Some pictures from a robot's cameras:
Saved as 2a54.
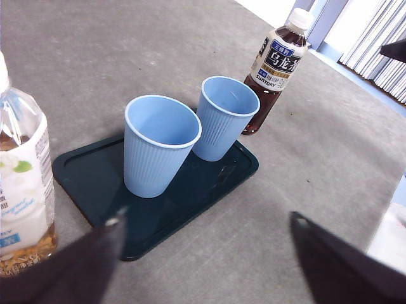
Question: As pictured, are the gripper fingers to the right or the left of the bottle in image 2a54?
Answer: left

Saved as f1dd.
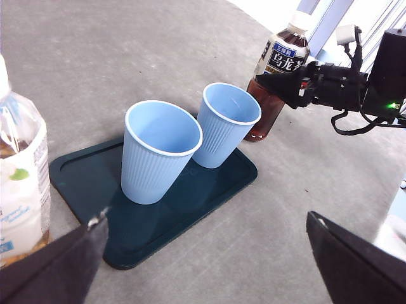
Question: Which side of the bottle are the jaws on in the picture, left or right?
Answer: left

